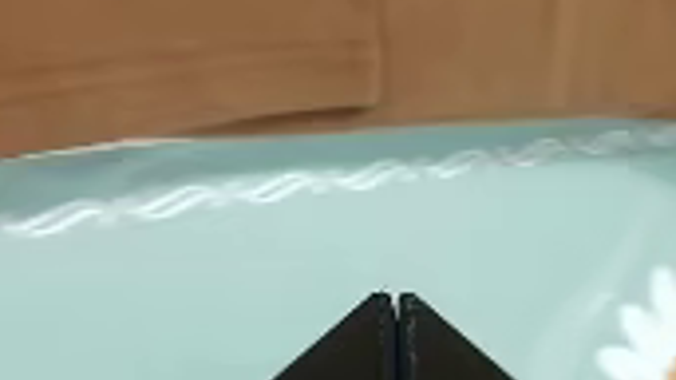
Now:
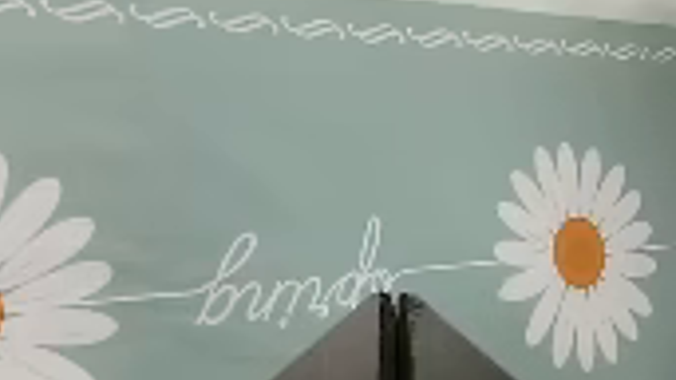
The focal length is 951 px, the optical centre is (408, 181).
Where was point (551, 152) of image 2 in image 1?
[674, 269]
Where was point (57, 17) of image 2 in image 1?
[16, 233]
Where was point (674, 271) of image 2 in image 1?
out of view
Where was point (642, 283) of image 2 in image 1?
out of view
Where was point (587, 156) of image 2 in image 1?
out of view
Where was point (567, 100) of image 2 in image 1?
out of view
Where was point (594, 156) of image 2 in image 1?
out of view
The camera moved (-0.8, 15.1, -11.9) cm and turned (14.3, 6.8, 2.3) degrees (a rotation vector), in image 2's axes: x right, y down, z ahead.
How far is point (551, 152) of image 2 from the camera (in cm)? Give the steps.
In image 1: (674, 269)
Lens distortion: small
With the camera's turn undone = (674, 269) rotated by (-14.3, -6.8, -2.3) degrees = (574, 505)
Disparity in y = 505 - 152 = 353 px
Pixels from centre = 505 - 181 = 324 px
Depth = (focal length × move down - pixels from centre × move ahead) / disparity = (951 × 15.1 - 324 × (-11.9)) / 353 = (14360.1 - (-3855.6)) / 353 = 18215.7 / 353 = 51.6 cm
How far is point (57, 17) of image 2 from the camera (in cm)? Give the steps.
In image 1: (16, 233)
Lens distortion: small
With the camera's turn undone = (16, 233) rotated by (-14.3, -6.8, -2.3) degrees = (-141, 511)
Disparity in y = 511 - 17 = 494 px
Pixels from centre = 511 - 181 = 330 px
Depth = (focal length × move down - pixels from centre × move ahead) / disparity = (951 × 15.1 - 330 × (-11.9)) / 494 = (14360.1 - (-3927)) / 494 = 18287.1 / 494 = 37.0 cm
